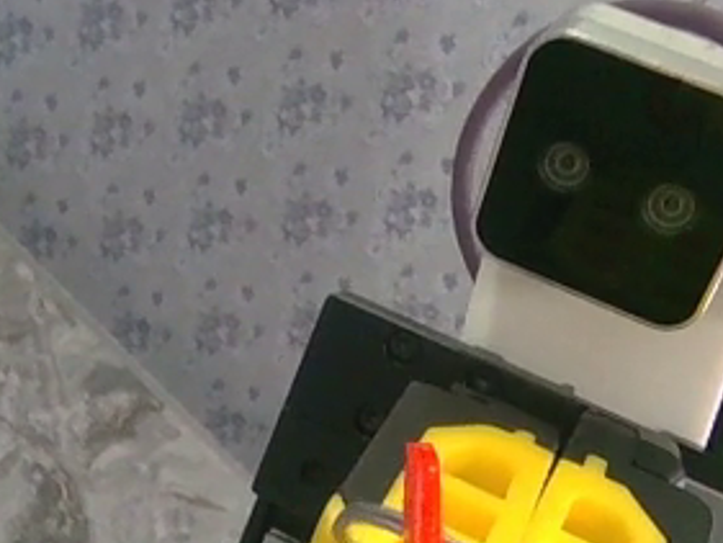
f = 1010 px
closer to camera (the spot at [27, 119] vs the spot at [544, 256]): The spot at [544, 256].
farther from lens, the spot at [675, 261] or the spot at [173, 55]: The spot at [173, 55].
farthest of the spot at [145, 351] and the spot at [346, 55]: The spot at [145, 351].
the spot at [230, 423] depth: 87.2 cm.
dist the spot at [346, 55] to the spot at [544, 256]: 61.9 cm.
